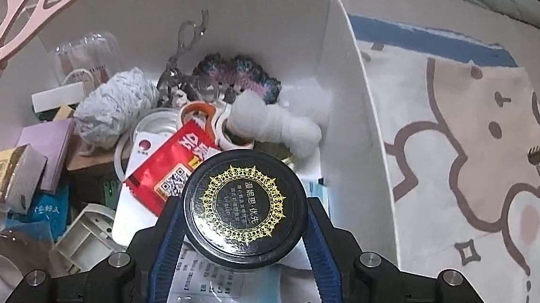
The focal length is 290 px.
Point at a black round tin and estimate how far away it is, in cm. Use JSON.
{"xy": [245, 204], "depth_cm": 10.5}
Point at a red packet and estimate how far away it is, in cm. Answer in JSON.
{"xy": [164, 175], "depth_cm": 18.0}
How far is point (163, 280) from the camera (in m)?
0.079
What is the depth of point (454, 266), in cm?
17.8
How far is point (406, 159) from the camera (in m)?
0.240
